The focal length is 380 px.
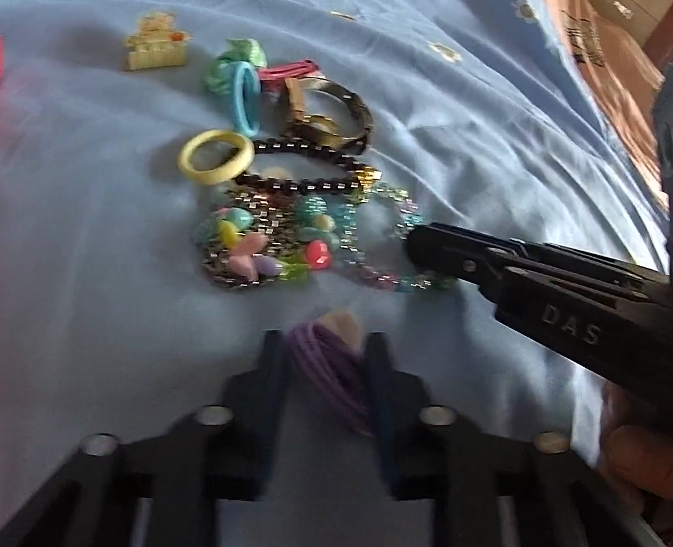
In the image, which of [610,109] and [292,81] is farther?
[610,109]

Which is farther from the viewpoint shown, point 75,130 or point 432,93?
point 432,93

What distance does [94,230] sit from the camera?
12.9 centimetres

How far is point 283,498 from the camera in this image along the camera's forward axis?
0.332ft

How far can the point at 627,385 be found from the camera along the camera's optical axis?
0.080m

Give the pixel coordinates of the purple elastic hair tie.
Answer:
(326, 366)

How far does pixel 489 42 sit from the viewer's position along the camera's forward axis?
1.559 ft

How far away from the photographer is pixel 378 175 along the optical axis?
7.59 inches

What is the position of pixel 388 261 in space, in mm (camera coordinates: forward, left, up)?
(171, -23, 5)

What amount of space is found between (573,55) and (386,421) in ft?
3.420

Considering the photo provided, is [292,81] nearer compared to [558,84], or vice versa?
[292,81]

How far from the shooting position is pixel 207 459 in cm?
6.8

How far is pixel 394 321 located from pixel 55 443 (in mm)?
131

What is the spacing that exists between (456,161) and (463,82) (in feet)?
0.377

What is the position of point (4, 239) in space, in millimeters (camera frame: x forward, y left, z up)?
(110, 133, 11)

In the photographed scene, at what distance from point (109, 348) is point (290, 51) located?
226 mm

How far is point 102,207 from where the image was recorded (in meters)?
0.136

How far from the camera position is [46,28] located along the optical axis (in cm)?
17.3
